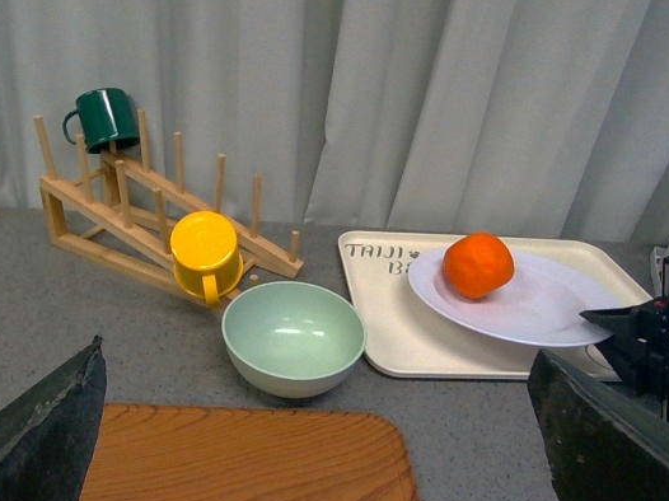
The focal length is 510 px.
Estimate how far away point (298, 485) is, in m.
0.396
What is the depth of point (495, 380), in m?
0.513
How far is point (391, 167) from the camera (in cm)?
72.4
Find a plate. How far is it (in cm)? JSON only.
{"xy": [534, 310], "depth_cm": 61.5}
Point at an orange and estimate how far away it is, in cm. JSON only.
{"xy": [477, 263], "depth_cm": 56.9}
